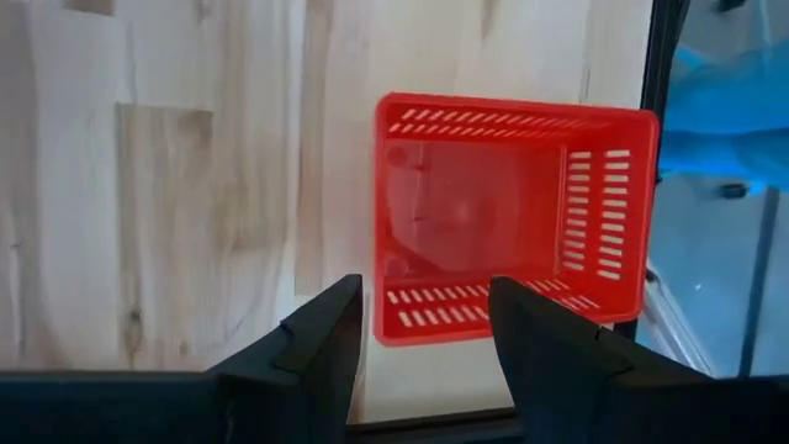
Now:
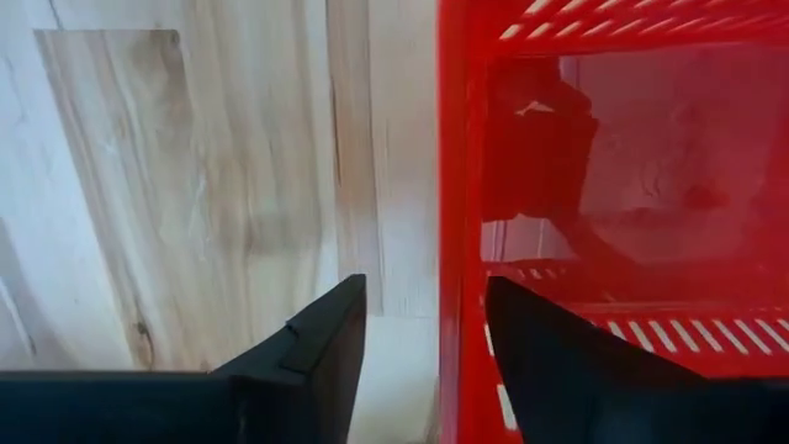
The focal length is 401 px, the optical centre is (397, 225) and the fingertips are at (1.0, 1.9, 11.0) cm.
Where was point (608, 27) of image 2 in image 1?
[447, 129]
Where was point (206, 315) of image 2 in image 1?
[194, 298]
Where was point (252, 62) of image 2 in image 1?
[255, 132]
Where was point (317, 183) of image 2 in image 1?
[286, 203]
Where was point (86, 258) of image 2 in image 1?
[103, 258]
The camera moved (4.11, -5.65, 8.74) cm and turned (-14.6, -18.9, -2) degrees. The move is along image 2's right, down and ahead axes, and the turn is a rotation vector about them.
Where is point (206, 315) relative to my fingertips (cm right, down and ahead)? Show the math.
In image 1: (194, 298)
Lens distortion: small
With the camera's turn undone = (194, 298) rotated by (14.6, 18.9, 2) degrees = (342, 188)
Shift in x = 342 − 206 = 136 px
Pixels from centre = 342 − 397 = -55 px
Depth = (focal length × move right − pixels from centre × move ahead) ÷ shift = (401 × 4.11 − (-55) × 8.74) ÷ 136 = (1648.11 − (-480.7)) ÷ 136 = 2128.81 ÷ 136 = 15.7 cm
Right of the camera = (x − centre x) × depth ÷ focal length = (206 − 397) × 15.7 ÷ 401 = -7.5 cm
Down from the camera = (y − centre y) × depth ÷ focal length = (315 − 225) × 15.7 ÷ 401 = 3.5 cm
From the fingertips = (right, down, depth) − fingertips = (-7.5, 3.5, 15.7) − (1.0, 1.9, 11.0) = (-8.5, 1.6, 4.7) cm
Is that point where the fingertips would close? no
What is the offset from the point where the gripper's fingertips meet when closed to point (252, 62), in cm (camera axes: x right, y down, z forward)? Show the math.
In image 1: (255, 132)
Lens distortion: small
With the camera's turn undone = (255, 132) rotated by (14.6, 18.9, 2) degrees = (392, 21)
Shift in x = 392 − 252 = 140 px
Pixels from centre = 392 − 397 = -5 px
Depth = (focal length × move right − pixels from centre × move ahead) ÷ shift = (401 × 4.11 − (-5) × 8.74) ÷ 140 = (1648.11 − (-43.7)) ÷ 140 = 1691.81 ÷ 140 = 12.1 cm
Right of the camera = (x − centre x) × depth ÷ focal length = (252 − 397) × 12.1 ÷ 401 = -4.4 cm
Down from the camera = (y − centre y) × depth ÷ focal length = (62 − 225) × 12.1 ÷ 401 = -4.9 cm
From the fingertips = (right, down, depth) − fingertips = (-4.4, -4.9, 12.1) − (1.0, 1.9, 11.0) = (-5.4, -6.8, 1.1) cm
Is that point where the fingertips would close? no
